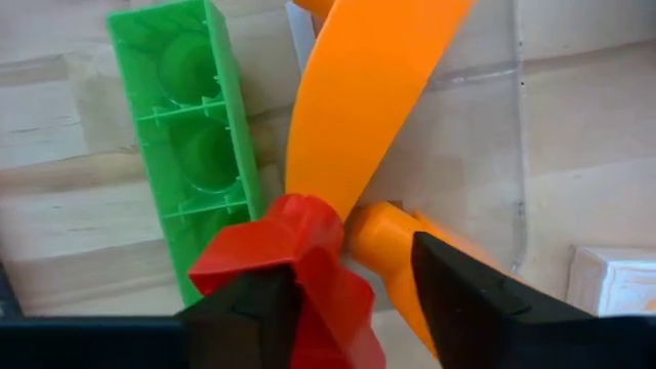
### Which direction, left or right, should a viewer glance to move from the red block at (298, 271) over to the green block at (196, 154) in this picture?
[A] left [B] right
A

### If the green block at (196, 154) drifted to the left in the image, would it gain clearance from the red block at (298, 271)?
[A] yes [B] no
A

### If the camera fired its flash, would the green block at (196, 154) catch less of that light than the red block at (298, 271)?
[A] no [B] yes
B

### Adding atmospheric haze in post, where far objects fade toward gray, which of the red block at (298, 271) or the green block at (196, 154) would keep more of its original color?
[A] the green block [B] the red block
B

